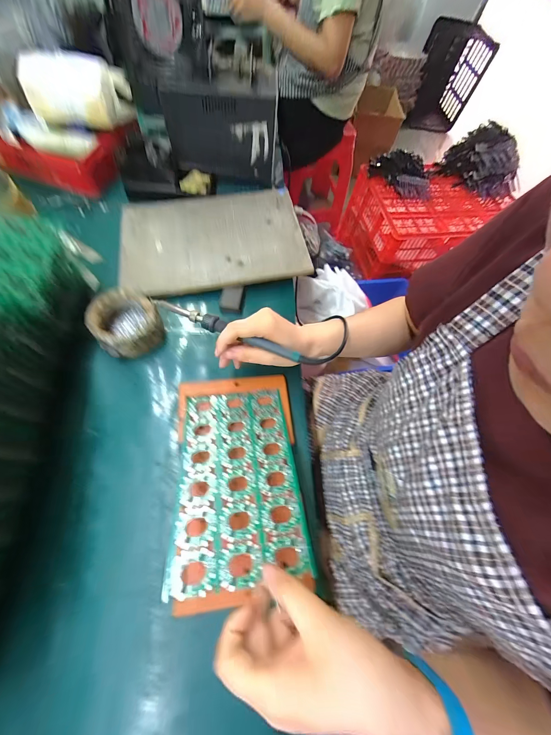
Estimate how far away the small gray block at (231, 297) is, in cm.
41.4
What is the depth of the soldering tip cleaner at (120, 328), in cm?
36.7
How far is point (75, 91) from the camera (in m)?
0.40
